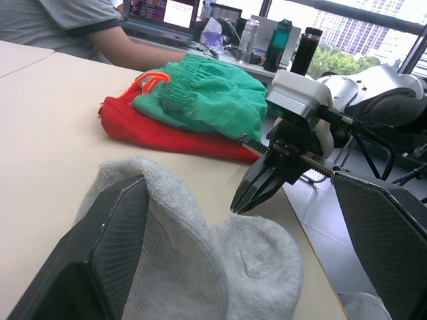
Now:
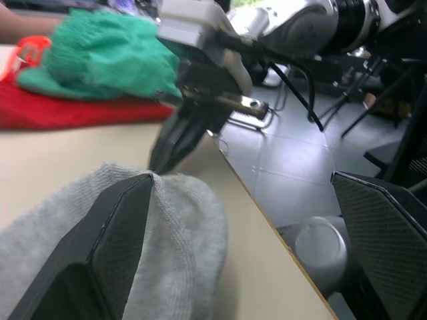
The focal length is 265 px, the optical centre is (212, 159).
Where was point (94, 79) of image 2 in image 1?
[194, 115]
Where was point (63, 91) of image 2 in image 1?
[165, 118]
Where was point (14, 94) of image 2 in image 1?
[129, 112]
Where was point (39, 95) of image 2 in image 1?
[146, 116]
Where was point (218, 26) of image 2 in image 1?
[322, 102]
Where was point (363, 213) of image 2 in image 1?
on the gripper
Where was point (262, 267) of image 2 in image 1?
out of view
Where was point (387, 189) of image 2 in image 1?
on the gripper
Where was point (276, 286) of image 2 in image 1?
out of view
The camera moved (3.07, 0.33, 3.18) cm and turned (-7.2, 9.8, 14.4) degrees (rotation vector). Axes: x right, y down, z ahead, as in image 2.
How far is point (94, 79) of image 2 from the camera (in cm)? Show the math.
Same point in image 1: (194, 115)
Lens distortion: small
With the camera's turn undone = (194, 115) rotated by (7.2, -9.8, -14.4) degrees = (131, 90)
Parallax in x = 131 - 94 = 37 px
Pixels from centre = 131 - 212 = -81 px
Depth = (focal length * move right - pixels from centre * move ahead) / parallax = (265 * 3.07 - (-81) * 3.18) / 37 = (813.55 - (-257.58)) / 37 = 1071.13 / 37 = 28.9 cm
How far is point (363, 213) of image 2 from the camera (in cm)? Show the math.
Same point in image 1: it moves with the camera, so can't triangulate
Estimated depth ~ 8.0 cm
